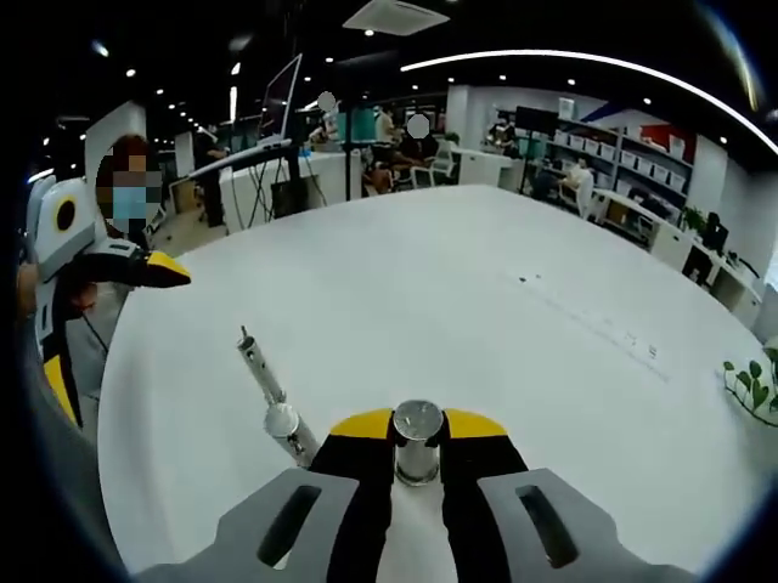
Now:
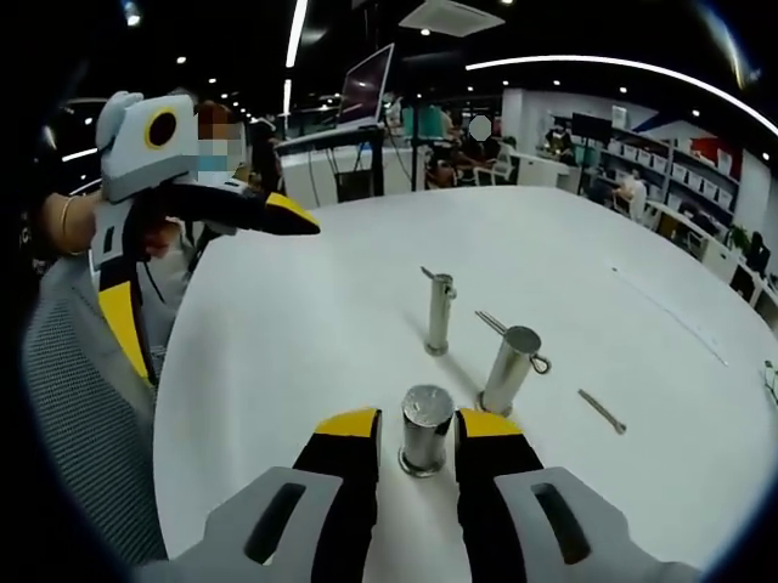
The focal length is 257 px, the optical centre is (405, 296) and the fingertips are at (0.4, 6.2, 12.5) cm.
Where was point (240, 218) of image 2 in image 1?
[131, 277]
